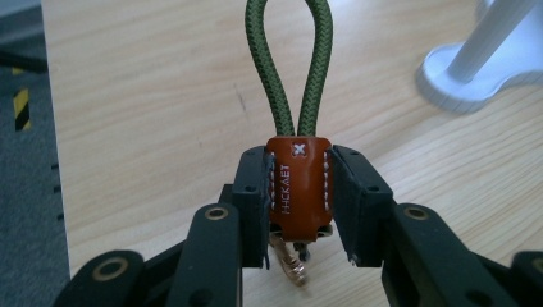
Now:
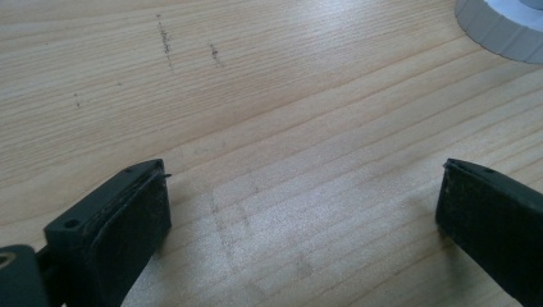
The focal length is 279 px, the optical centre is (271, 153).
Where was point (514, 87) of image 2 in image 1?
[445, 128]
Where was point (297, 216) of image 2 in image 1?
hidden
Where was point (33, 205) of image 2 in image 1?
[191, 199]
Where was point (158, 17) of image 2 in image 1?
[234, 86]
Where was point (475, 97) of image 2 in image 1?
[422, 135]
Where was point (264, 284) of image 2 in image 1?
hidden
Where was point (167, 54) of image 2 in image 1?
[245, 111]
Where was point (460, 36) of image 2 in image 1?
[417, 94]
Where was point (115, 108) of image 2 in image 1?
[222, 145]
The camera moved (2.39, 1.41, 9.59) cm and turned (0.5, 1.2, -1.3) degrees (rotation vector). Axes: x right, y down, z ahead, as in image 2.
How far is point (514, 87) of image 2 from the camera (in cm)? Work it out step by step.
Same point in image 1: (445, 128)
Lens distortion: small
Without the rotation = (445, 128) rotated by (-0.5, -1.2, 1.3) degrees = (437, 135)
Parallax in x = 437 - 514 = -77 px
Pixels from centre = 437 - 271 = 166 px
Depth = (focal length * move right - pixels from centre * move ahead) / parallax = (279 * 2.39 - 166 * 9.59) / (-77) = (666.81 - 1591.94) / (-77) = -925.13 / (-77) = 12.0 cm
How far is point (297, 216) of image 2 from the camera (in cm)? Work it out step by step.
Same point in image 1: hidden, so can't triangulate
Estimated depth ≈ 9.7 cm
